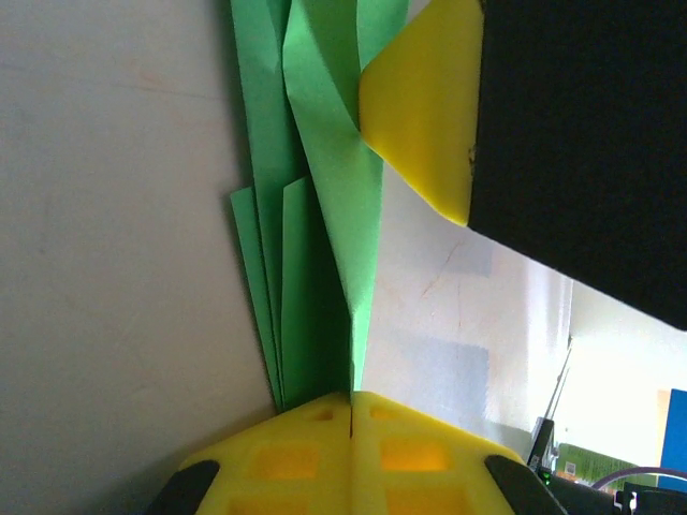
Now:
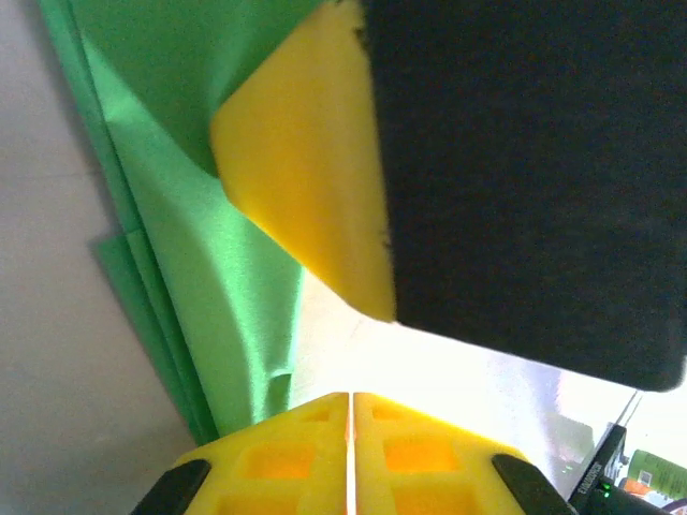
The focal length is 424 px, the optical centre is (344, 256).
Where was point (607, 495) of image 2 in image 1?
[547, 483]
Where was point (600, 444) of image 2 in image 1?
[535, 437]
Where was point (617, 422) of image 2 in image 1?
[545, 416]
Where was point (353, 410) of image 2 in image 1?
moved
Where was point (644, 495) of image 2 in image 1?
[575, 481]
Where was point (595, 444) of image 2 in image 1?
[531, 437]
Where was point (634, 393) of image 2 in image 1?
[556, 388]
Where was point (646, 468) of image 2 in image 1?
[570, 459]
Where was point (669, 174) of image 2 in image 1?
out of view
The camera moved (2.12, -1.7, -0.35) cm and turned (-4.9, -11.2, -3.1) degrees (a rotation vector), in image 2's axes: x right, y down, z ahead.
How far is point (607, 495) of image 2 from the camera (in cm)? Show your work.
Match in image 1: (547, 483)
Lens distortion: small
With the camera's turn undone = (547, 483) rotated by (4.9, 11.2, 3.1) degrees = (635, 475)
Shift in x = 635 - 607 = 28 px
Pixels from centre = 635 - 344 = 291 px
Depth = (focal length × move right - pixels from centre × move ahead) / shift = (424 × 2.12 - 291 × (-0.35)) / 28 = (898.88 - (-101.85)) / 28 = 1000.73 / 28 = 35.7 cm
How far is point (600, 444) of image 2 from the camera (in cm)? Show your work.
Match in image 1: (535, 437)
Lens distortion: small
With the camera's turn undone = (535, 437) rotated by (4.9, 11.2, 3.1) degrees = (626, 426)
Shift in x = 626 - 600 = 26 px
Pixels from centre = 626 - 344 = 282 px
Depth = (focal length × move right - pixels from centre × move ahead) / shift = (424 × 2.12 - 282 × (-0.35)) / 26 = (898.88 - (-98.7)) / 26 = 997.58 / 26 = 38.4 cm
